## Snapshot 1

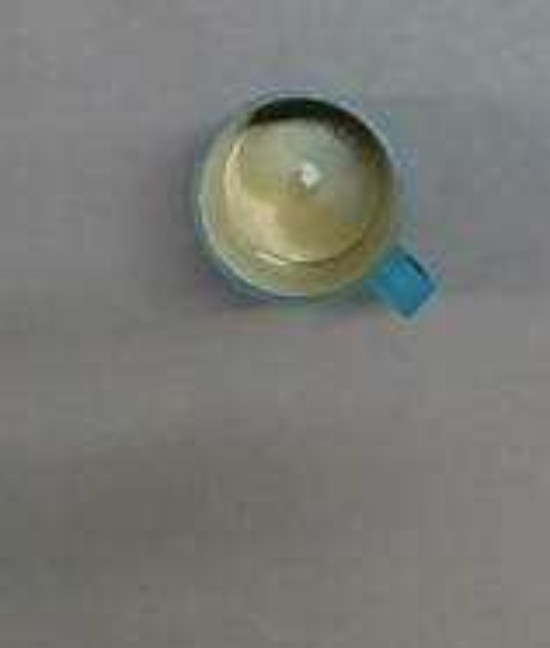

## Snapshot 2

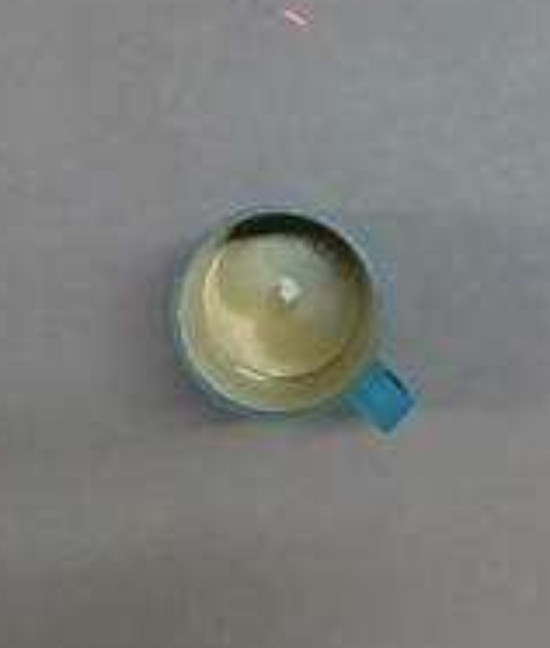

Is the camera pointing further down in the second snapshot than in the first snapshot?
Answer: No.
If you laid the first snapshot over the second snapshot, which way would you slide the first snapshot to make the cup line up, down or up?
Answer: Down.
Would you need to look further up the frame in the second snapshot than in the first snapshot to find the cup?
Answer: No.
